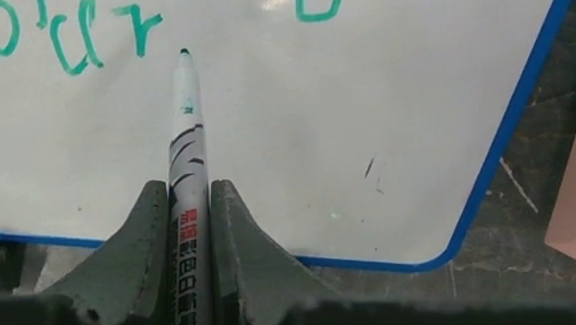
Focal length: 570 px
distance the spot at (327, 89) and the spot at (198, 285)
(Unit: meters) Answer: 0.159 meters
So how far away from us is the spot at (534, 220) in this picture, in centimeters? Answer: 34.3 centimeters
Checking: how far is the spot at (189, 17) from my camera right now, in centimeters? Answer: 20.7 centimeters
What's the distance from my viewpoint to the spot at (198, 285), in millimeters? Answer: 79 millimeters
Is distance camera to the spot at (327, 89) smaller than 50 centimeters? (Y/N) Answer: Y
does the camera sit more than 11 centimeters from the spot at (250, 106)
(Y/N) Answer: Y
